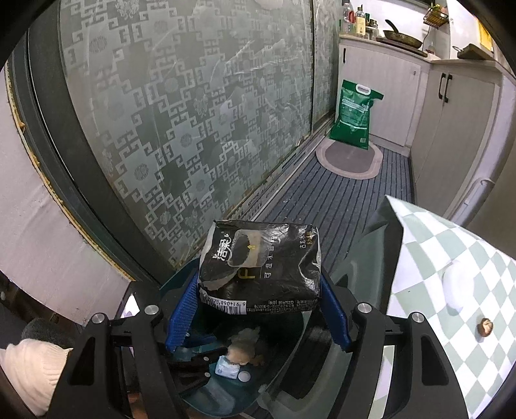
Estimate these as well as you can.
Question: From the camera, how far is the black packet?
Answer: ~0.102 meters

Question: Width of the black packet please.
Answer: ~0.067 meters

